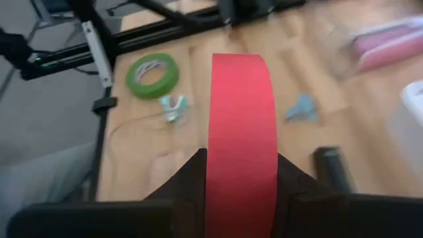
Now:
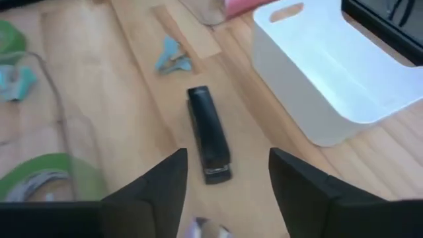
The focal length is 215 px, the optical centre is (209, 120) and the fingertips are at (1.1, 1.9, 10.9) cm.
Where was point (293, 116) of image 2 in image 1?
out of view
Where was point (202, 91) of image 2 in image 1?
[332, 154]
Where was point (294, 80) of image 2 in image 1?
out of view
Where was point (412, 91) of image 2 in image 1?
out of view
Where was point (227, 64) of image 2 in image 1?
[354, 120]
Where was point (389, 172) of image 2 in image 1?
out of view
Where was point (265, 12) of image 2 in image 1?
[416, 88]
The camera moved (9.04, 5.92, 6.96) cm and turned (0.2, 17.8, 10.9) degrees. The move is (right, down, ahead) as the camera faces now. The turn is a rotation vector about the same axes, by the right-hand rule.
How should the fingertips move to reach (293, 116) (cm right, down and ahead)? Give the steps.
In image 1: out of view, so can't triangulate
Depth by eye ≈ 28.4 cm
Right of the camera = (x - centre x) × depth / focal length = (293 - 209) × 28.4 / 215 = 11.1 cm
Down from the camera = (y - centre y) × depth / focal length = (116 - 120) × 28.4 / 215 = -0.5 cm
From the fingertips = (right, down, depth) - fingertips = (11.1, -0.5, 28.4) - (1.1, 1.9, 10.9) = (10.0, -2.4, 17.5) cm
Would closing now pinch that exact spot? no
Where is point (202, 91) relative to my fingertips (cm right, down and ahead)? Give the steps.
In image 1: (332, 154)
Lens distortion: small
Without the rotation = (332, 154) rotated by (-0.2, -17.8, -10.9) degrees = (259, 136)
Disparity in x = 259 - 202 = 57 px
Pixels from centre = 259 - 209 = 50 px
Depth = (focal length × move right - pixels from centre × move ahead) / disparity = (215 × 9.04 - 50 × 6.96) / 57 = (1943.6 - 348) / 57 = 1595.6 / 57 = 28.0 cm
Right of the camera = (x - centre x) × depth / focal length = (202 - 209) × 28.0 / 215 = -0.9 cm
Down from the camera = (y - centre y) × depth / focal length = (91 - 120) × 28.0 / 215 = -3.8 cm
From the fingertips = (right, down, depth) - fingertips = (-0.9, -3.8, 28.0) - (1.1, 1.9, 10.9) = (-2.0, -5.7, 17.1) cm
Would closing now pinch that exact spot? no
